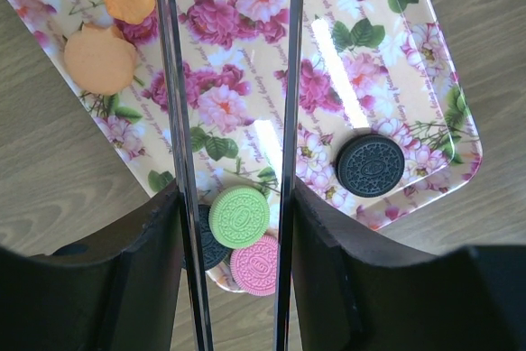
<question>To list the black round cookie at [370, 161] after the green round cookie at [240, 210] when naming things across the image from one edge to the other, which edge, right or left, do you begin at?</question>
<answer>left</answer>
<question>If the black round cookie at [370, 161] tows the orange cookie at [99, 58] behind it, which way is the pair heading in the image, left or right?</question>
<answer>right</answer>
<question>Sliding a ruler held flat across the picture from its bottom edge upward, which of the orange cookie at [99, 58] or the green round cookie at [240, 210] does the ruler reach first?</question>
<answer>the green round cookie</answer>
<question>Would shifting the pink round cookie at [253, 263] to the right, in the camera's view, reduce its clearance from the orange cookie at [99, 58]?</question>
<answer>no</answer>
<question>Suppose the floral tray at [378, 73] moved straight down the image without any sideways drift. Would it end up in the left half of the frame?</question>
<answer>no</answer>
